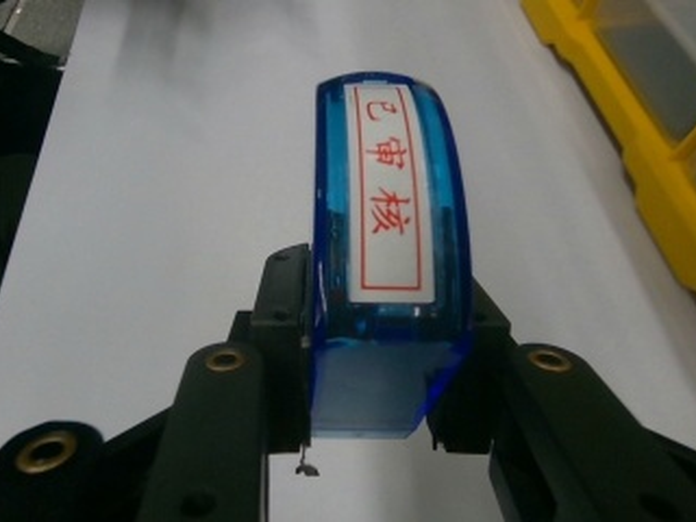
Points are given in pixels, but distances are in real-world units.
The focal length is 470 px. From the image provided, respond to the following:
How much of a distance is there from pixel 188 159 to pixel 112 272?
0.081 m

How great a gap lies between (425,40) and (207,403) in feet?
1.094

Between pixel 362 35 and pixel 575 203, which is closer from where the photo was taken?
pixel 575 203

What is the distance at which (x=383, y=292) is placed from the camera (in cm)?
6.4

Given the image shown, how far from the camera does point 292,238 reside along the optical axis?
24.7 cm

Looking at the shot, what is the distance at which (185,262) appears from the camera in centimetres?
23.6

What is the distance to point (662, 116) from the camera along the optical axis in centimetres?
25.8

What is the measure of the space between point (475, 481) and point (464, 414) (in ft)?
0.423

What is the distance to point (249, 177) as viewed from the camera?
26.7cm

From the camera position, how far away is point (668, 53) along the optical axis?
25.0 cm

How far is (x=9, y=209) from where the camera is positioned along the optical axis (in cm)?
30.8

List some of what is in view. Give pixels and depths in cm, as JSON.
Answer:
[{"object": "blue stamp", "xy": [386, 251], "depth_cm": 6.5}]

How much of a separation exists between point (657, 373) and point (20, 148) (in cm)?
45.3

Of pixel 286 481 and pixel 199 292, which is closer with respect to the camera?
pixel 286 481

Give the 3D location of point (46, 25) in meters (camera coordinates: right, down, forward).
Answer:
(-0.873, -0.686, 1.298)

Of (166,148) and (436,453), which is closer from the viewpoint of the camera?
(436,453)

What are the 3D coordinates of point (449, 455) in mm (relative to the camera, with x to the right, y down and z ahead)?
(41, 79, 195)

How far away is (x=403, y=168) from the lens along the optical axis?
0.068 metres
